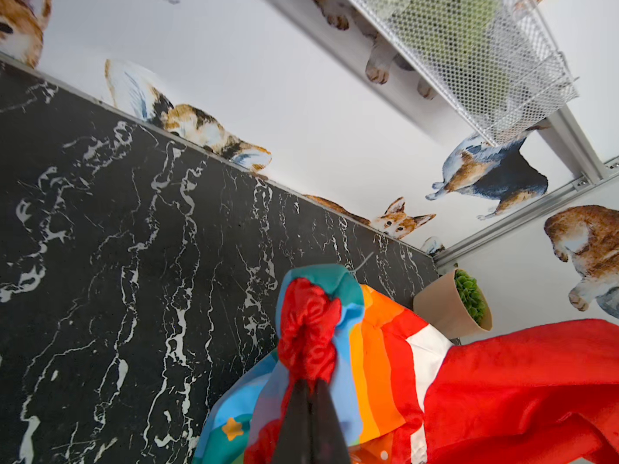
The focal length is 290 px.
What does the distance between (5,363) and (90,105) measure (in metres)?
0.325

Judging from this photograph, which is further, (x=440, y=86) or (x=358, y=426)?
(x=440, y=86)

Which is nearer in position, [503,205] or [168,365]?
[168,365]

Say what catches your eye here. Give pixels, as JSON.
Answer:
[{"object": "red cuff", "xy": [307, 328]}]

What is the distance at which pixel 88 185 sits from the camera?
370mm

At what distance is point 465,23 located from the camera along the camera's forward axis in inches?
11.44

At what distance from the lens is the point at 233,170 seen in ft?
1.771

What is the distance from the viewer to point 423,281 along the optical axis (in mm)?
785

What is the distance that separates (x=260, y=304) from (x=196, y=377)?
0.421 ft

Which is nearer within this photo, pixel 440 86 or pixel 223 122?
pixel 440 86

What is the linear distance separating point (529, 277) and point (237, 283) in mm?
739

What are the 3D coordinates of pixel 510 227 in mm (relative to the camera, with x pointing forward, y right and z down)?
(796, 551, -11)

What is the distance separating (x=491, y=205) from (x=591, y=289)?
0.266 m

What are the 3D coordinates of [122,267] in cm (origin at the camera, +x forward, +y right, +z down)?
(35.1, -22.1, 4.0)

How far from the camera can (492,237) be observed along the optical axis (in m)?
0.823

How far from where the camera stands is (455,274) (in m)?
0.660

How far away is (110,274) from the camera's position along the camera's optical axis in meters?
0.340

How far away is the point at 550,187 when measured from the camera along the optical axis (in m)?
0.719
